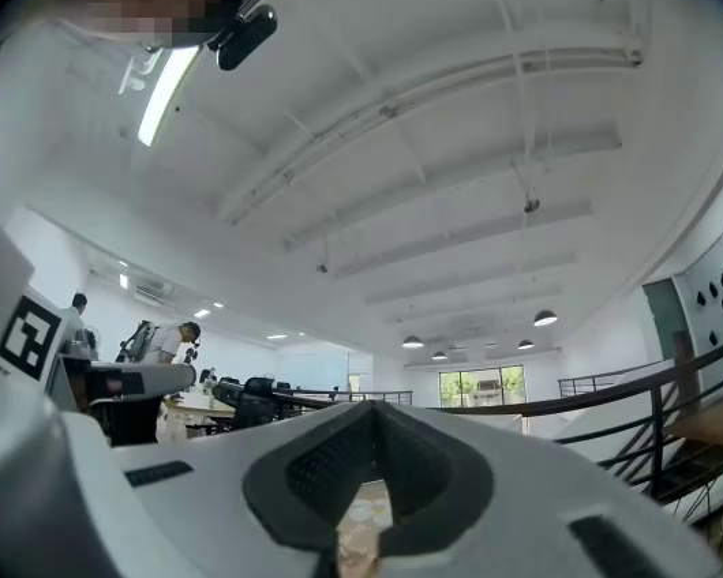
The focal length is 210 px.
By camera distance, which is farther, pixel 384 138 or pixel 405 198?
pixel 405 198

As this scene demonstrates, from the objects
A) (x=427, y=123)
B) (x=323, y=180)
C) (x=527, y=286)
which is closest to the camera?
(x=427, y=123)

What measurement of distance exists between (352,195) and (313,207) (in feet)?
2.258

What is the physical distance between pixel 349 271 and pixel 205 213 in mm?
3143

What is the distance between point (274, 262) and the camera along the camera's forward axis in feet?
13.606

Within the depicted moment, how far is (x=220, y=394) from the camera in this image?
255.0cm

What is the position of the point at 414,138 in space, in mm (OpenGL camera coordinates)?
(594, 1776, -2095)

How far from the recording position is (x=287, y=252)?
158.26 inches

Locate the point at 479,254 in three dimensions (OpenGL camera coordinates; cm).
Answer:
(244.5, 75.0, -391.1)

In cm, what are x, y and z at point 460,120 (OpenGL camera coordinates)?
(106.5, 188.8, -180.2)

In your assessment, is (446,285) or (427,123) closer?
(427,123)

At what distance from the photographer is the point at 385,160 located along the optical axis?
7.912 feet

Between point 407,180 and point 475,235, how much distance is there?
170.7 centimetres

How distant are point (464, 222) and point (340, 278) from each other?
118.81 inches

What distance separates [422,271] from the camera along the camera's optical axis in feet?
15.450

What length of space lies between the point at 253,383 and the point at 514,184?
420.2 centimetres

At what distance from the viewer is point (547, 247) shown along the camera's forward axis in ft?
10.942

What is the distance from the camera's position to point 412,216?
129.84 inches

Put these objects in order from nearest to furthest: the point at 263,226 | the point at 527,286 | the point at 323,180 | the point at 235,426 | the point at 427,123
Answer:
1. the point at 235,426
2. the point at 427,123
3. the point at 323,180
4. the point at 263,226
5. the point at 527,286

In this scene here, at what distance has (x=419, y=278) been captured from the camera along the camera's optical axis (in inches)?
196.17

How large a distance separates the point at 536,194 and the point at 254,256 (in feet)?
16.449

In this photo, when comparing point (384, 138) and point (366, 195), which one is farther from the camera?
point (366, 195)

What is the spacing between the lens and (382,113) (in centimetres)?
174.1
